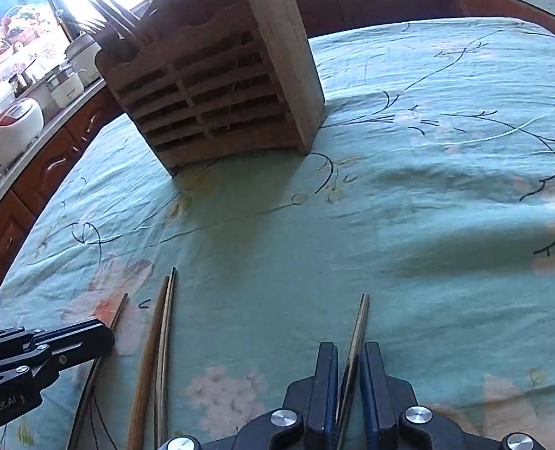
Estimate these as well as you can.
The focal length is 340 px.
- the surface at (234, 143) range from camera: 24 centimeters
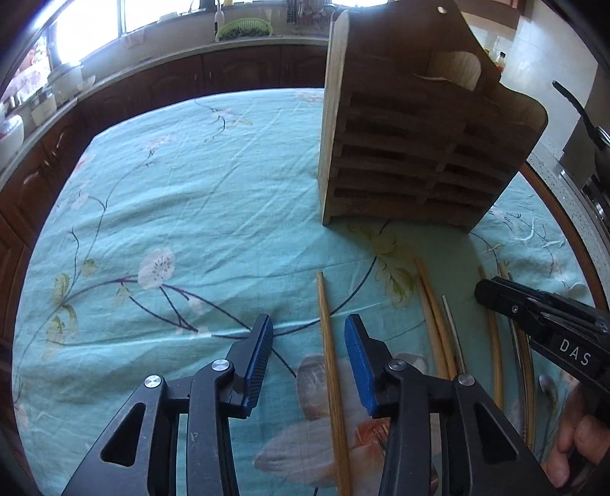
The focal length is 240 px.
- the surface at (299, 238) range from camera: 17 centimeters
